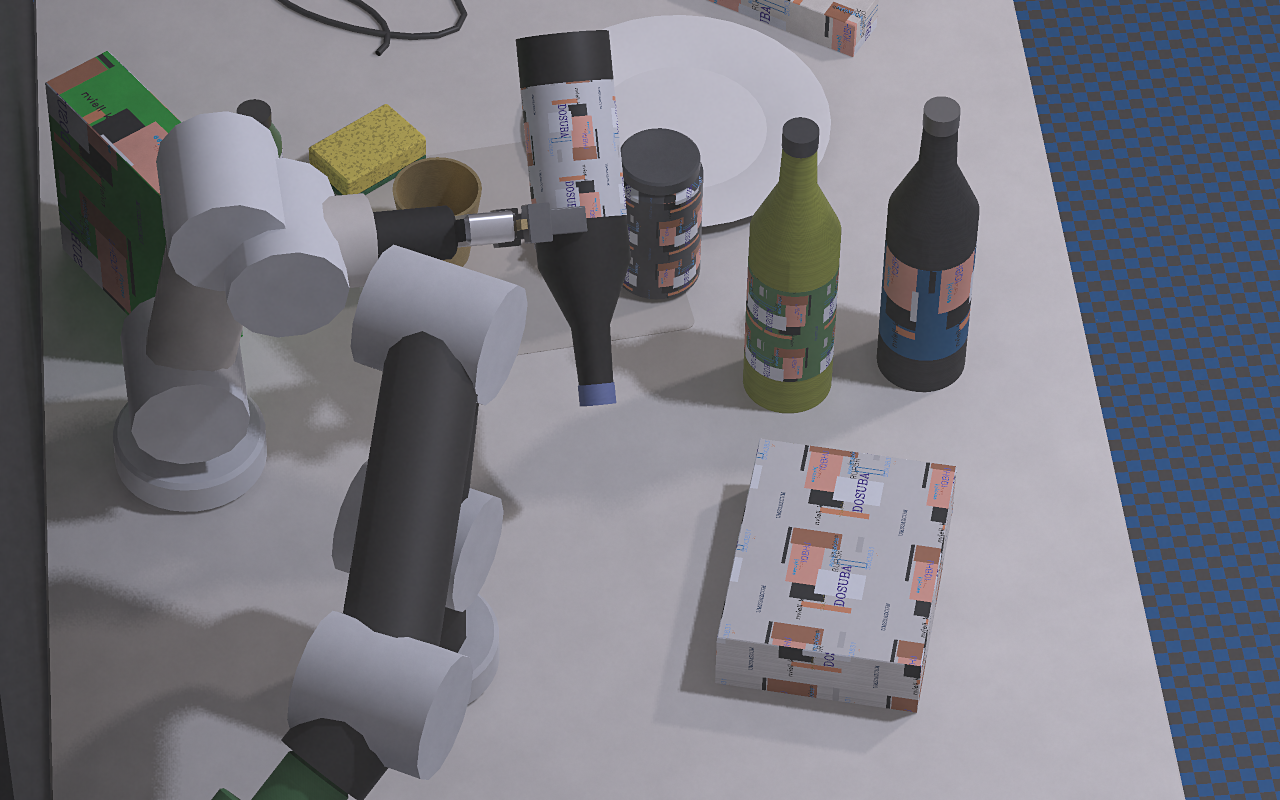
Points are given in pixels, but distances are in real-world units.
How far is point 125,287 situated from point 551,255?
444 mm

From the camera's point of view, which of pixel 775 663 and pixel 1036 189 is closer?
pixel 775 663

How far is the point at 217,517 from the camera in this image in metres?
4.033

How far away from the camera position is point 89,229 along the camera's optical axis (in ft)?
13.654

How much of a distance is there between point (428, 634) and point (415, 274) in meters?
0.298

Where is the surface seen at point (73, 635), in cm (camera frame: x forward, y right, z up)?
(394.7, -46.0, -19.1)

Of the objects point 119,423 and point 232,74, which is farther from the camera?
point 232,74

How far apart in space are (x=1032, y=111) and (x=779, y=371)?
439mm

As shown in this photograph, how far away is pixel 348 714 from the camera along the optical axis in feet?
11.473

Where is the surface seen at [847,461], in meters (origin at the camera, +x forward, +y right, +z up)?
(4.006, 0.171, -0.051)

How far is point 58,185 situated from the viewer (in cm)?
417.2

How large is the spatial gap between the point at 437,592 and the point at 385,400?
16.8 centimetres

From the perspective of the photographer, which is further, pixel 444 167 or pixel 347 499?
pixel 444 167

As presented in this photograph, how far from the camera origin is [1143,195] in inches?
210.17

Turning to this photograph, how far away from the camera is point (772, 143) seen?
4.326 metres

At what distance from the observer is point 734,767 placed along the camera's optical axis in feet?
12.686

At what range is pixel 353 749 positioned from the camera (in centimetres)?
350.0
